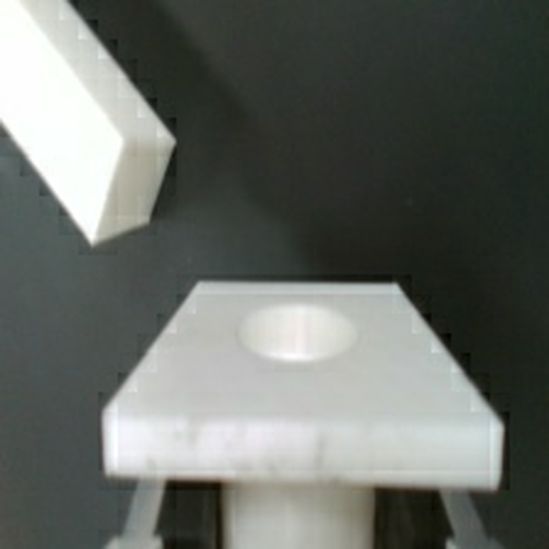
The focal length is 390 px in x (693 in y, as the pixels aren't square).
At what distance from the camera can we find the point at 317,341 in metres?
0.087

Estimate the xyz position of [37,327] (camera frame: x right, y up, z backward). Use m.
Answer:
(-0.096, -0.013, -0.155)

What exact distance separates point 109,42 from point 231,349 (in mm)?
97

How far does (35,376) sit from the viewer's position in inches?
6.20

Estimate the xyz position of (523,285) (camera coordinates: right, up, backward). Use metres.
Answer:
(0.072, -0.003, -0.114)

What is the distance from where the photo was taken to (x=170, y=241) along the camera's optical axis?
13.8 centimetres

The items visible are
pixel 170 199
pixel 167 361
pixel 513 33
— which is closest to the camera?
pixel 167 361

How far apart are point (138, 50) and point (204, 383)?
0.096m

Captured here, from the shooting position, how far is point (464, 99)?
0.112 meters

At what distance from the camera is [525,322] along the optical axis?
0.115 meters

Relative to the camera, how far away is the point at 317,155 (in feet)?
0.405

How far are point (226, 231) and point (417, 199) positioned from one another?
0.062 metres

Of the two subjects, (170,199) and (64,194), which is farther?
(170,199)

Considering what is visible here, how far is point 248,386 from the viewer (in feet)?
0.201

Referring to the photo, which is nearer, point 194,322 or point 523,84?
point 194,322

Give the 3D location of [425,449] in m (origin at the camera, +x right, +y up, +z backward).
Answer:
(0.020, -0.014, -0.053)

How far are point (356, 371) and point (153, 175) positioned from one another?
8.8 cm

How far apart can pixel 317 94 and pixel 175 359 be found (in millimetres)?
72

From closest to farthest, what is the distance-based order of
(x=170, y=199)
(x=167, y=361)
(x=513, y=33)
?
(x=167, y=361) < (x=513, y=33) < (x=170, y=199)

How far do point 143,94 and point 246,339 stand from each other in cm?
7.8

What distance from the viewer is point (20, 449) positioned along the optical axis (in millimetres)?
163

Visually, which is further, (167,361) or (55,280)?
(55,280)

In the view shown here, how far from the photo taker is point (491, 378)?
0.389 feet
